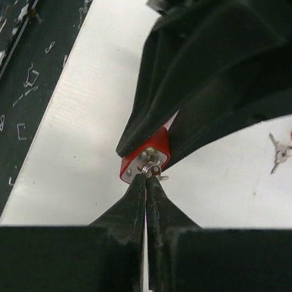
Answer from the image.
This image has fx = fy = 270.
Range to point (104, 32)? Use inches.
About 9.8 inches.

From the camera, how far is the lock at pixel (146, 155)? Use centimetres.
It's about 15.6 centimetres away.

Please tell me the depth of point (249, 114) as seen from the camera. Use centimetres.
12.6 centimetres.

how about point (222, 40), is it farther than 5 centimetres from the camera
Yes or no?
yes

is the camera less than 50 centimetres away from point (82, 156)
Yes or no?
yes

